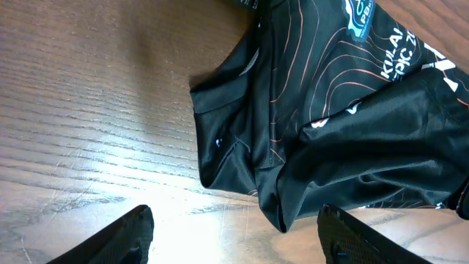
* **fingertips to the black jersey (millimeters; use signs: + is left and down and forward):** (-81, -1, +118)
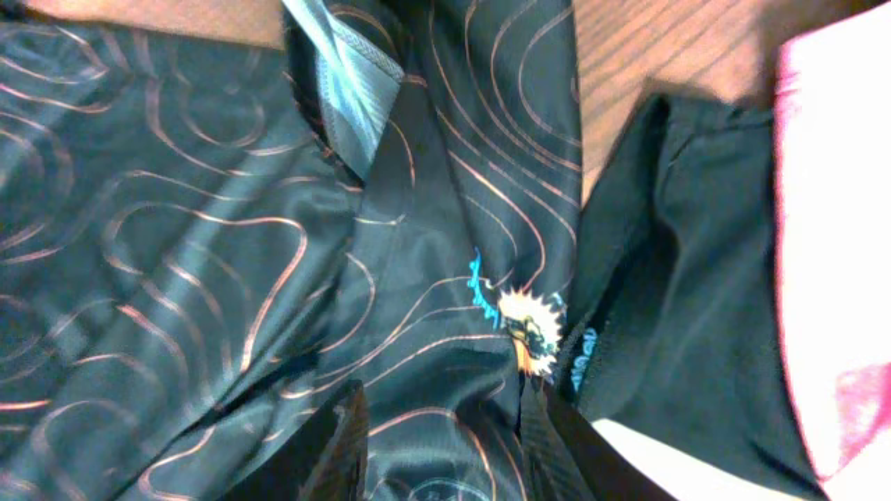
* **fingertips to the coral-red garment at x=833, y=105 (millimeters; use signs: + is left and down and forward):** (-151, -50, +110)
